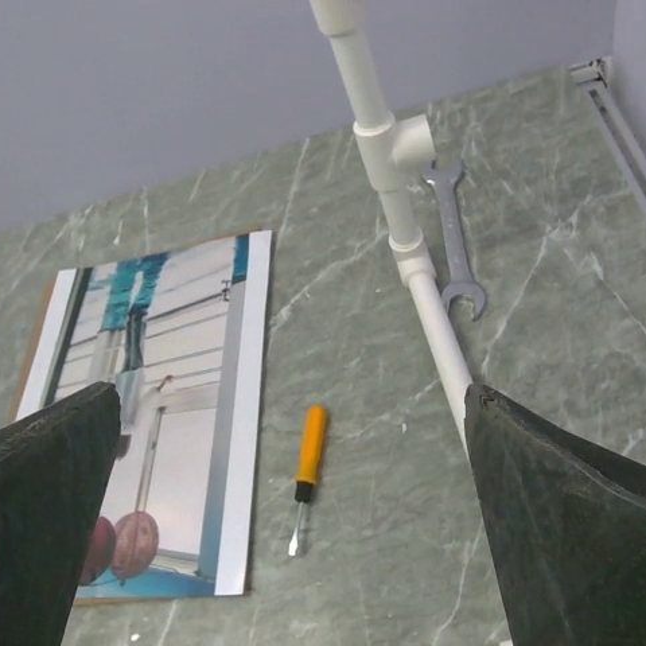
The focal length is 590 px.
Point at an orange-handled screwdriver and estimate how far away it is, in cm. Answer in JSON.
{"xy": [318, 416], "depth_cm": 53.4}
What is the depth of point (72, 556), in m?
0.120
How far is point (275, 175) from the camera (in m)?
0.750
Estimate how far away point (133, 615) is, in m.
0.505
